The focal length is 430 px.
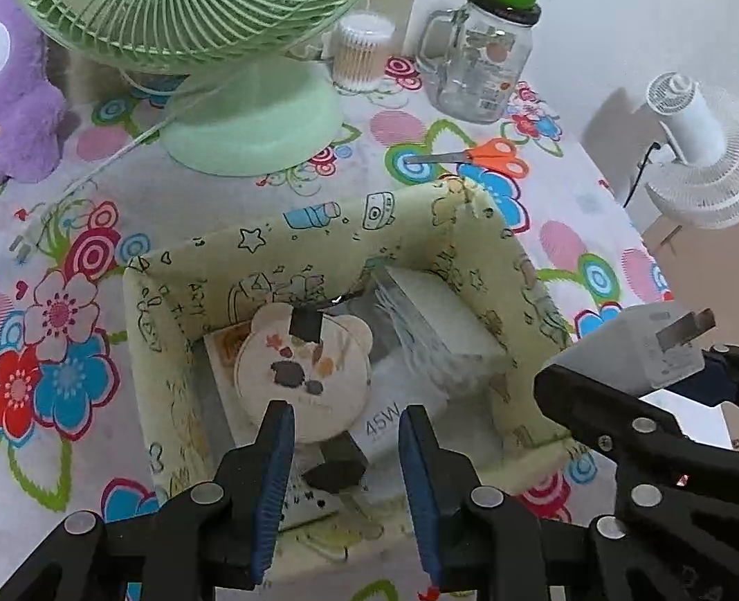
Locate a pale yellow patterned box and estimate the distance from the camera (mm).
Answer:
(174, 368), 192 mm

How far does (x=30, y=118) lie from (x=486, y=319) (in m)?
0.407

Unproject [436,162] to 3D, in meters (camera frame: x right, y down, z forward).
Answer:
(0.064, -0.129, 0.381)

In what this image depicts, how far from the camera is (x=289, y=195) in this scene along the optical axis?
1.103 feet

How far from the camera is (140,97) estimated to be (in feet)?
1.223

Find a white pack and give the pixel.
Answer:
[436,320]

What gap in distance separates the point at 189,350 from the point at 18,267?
0.198 metres

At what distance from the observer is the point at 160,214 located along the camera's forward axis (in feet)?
1.018

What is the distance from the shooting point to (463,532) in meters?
0.072

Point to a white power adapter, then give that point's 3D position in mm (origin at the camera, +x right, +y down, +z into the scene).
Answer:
(641, 341), at (81, 12, 107)

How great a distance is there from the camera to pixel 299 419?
0.216 metres

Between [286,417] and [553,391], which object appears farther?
[553,391]

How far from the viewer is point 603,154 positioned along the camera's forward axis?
0.836m

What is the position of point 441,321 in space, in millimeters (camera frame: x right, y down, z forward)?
(39, 11, 228)

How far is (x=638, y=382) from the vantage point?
0.350ft

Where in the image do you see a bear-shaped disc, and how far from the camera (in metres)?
[302,368], 0.229 metres

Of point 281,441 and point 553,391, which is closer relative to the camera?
point 281,441

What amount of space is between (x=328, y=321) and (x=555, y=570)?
0.630ft

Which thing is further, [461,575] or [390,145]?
[390,145]

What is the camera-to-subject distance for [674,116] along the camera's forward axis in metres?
0.493

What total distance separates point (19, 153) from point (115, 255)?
0.515 ft
